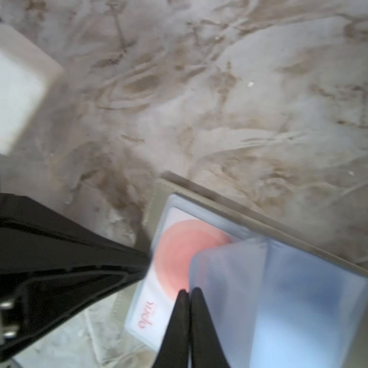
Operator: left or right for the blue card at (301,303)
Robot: Right.
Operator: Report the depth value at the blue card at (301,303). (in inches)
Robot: 5 inches.
